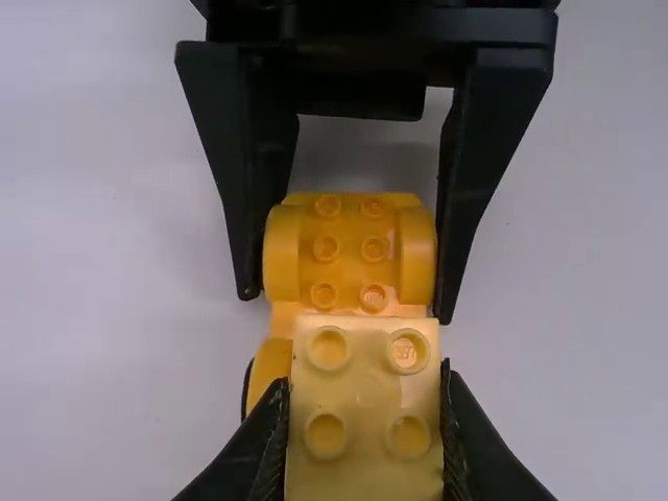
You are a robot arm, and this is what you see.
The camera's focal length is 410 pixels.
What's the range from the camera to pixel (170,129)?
0.185 meters
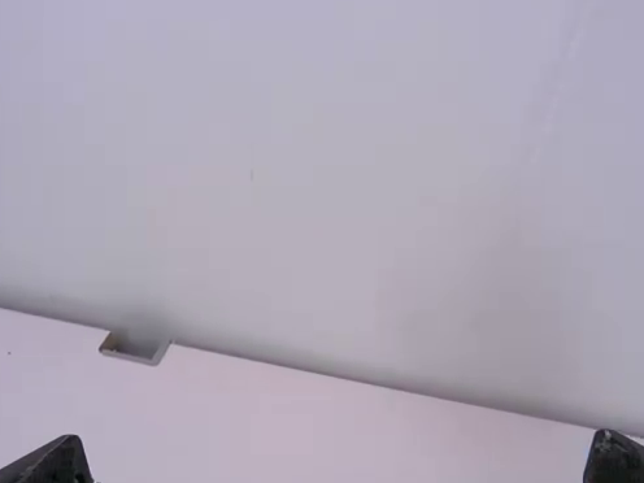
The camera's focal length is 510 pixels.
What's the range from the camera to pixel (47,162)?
0.456 meters
